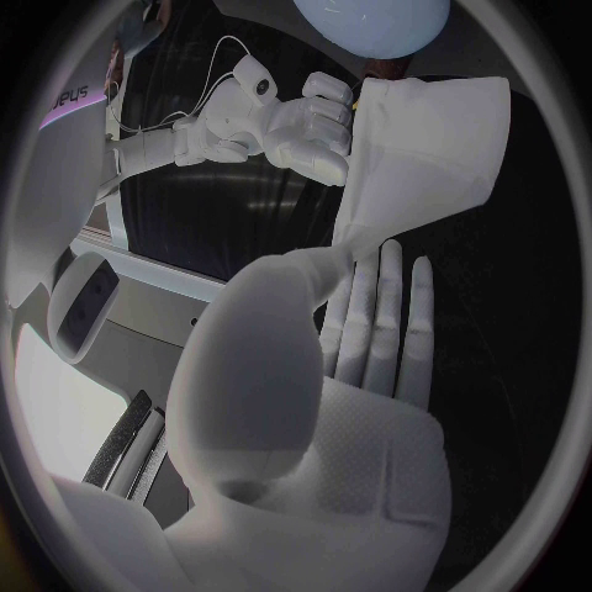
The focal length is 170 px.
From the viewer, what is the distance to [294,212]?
1.258 metres

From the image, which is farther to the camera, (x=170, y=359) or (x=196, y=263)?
(x=196, y=263)

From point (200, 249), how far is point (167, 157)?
117.0cm

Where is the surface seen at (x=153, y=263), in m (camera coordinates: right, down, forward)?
(-1.490, -0.273, 1.345)

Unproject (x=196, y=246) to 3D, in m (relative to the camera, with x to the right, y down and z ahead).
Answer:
(-0.923, -0.367, 1.345)

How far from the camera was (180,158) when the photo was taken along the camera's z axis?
344 millimetres

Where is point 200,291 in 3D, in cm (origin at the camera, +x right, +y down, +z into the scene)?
(-91.7, -3.6, 142.5)

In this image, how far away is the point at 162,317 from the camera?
3.632 feet

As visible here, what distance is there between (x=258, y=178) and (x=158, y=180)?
84.1cm

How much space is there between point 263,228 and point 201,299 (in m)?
0.759

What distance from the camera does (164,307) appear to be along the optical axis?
1.163 meters

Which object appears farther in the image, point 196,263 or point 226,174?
point 196,263

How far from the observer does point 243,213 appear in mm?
1239

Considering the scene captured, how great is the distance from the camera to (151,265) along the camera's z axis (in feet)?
4.318

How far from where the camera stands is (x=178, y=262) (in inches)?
55.84

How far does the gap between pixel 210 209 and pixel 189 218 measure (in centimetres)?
21.7

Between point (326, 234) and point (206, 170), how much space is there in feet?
3.208

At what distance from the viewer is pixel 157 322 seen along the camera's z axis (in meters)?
1.064

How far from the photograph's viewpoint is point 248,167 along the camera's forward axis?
1.046 metres

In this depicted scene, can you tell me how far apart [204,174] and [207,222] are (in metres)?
0.326
